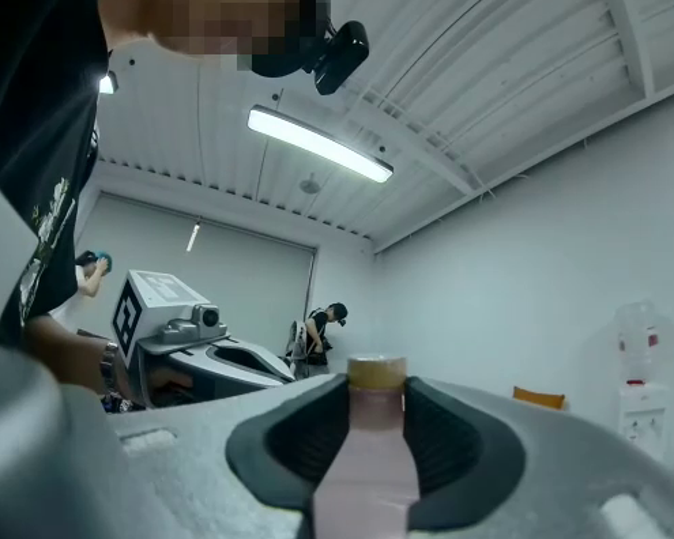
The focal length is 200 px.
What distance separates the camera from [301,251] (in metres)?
3.330

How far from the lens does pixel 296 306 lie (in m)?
3.121

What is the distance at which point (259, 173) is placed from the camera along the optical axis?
2433 millimetres

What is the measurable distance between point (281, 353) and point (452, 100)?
354.8 cm

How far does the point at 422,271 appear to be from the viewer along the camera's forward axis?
258.4 centimetres

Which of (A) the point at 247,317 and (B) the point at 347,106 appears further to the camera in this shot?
(A) the point at 247,317

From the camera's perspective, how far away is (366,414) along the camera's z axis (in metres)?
0.094

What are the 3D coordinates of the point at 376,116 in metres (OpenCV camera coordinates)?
(0.281, -1.250, 1.431)

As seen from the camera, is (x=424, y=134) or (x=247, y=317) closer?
(x=424, y=134)

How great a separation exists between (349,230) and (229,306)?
2196mm

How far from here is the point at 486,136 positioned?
142.6cm

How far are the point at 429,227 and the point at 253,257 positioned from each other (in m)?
2.584

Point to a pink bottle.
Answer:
(368, 477)

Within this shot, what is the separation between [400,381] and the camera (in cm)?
9.5

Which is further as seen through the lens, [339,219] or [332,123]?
[339,219]

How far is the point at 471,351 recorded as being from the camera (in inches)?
65.90

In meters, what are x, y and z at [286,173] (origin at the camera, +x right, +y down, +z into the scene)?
(-0.634, -1.161, 2.397)

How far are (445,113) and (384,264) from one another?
2.425 meters
